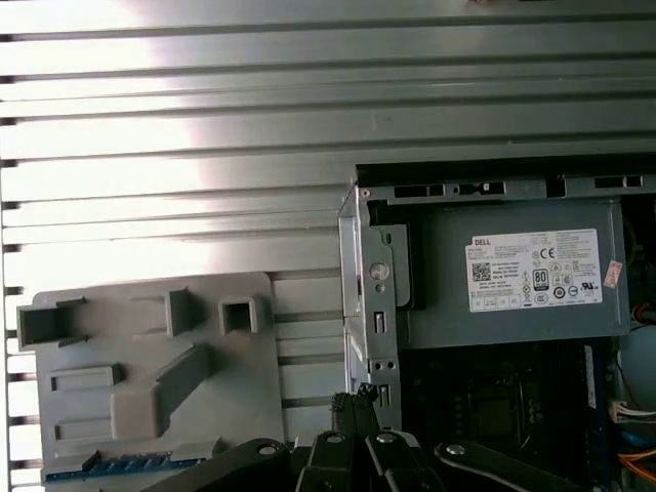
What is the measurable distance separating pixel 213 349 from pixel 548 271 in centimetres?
28.0

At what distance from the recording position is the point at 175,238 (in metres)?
0.379

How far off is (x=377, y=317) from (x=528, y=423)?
253 millimetres

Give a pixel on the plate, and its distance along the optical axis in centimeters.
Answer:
[257, 411], 37.0 centimeters

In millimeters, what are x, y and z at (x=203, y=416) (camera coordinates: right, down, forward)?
(-112, 150, 368)

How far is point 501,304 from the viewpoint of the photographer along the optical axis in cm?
22.7

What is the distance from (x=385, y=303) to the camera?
212mm

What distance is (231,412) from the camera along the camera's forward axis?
36.9 cm

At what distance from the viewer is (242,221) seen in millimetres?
382

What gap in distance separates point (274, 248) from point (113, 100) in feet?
0.684

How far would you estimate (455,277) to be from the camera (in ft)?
0.744

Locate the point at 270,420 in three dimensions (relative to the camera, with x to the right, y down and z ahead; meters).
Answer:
(-0.052, 0.155, 0.370)

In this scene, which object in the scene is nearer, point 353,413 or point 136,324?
point 353,413

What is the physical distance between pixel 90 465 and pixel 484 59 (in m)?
0.519

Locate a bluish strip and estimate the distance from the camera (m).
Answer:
[134,464], 0.349 m

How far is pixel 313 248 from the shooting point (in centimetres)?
38.2

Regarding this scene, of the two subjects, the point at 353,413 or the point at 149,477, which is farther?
the point at 149,477

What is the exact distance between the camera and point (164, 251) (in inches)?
14.90
